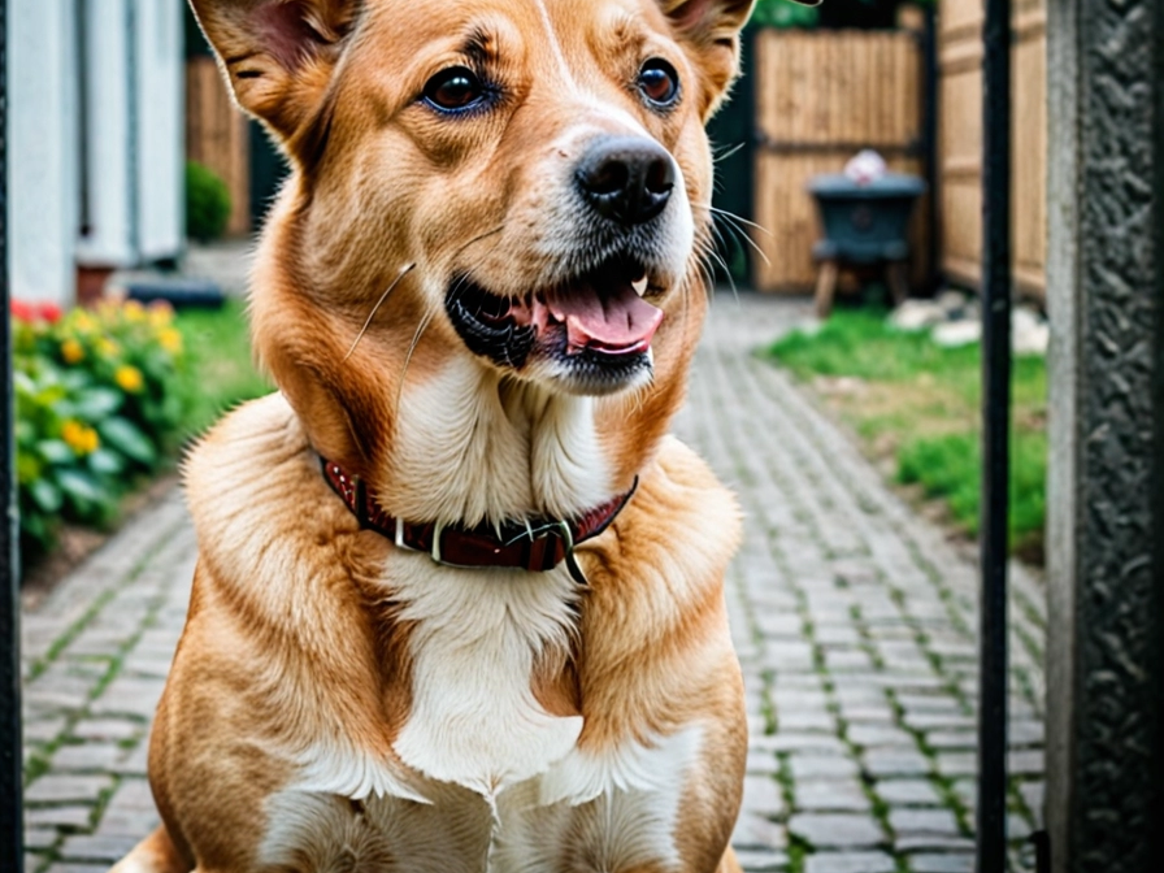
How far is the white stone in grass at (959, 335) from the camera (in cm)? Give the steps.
Edges: (931, 337), (981, 329)
Physical size ≈ 34.9 cm
Apparent size = √((981 - 931)² + (337 - 329)²) = 51 px
Focal length ≈ 1540 px
Depth = focal length × physical size / apparent size = 1540 × 34.9 / 51 = 1053.8 cm
